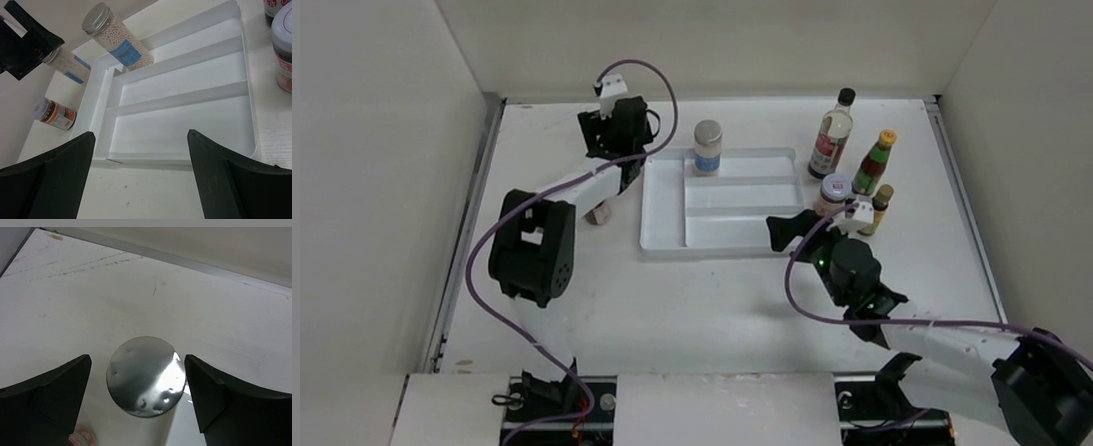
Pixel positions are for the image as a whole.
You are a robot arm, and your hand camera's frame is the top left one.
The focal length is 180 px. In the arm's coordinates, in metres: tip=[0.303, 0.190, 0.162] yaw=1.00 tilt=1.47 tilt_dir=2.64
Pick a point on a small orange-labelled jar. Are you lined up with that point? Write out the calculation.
Small orange-labelled jar: pixel (55, 113)
Going straight down, the gripper lands at: (204, 169)
Error right in the picture ≈ -0.329 m
Error up in the picture ≈ 0.180 m
Picture right, in the arm's axes = (cos(yaw), sin(yaw)) = (cos(1.00), sin(1.00)) = (0.540, 0.841)
Picture up, in the arm's axes = (-sin(yaw), cos(yaw)) = (-0.841, 0.540)
Move = error right × picture right + error up × picture up = -0.329 × (0.540, 0.841) + 0.180 × (-0.841, 0.540) = (-0.329, -0.179) m
Goal = tip + move = (0.303, 0.190) + (-0.329, -0.179) = (-0.026, 0.011) m
Length of the move = √((-0.329)² + (-0.179)²) = 0.375 m
Lined up (within 0.02 m)? 0.375 ≥ 0.02, so no
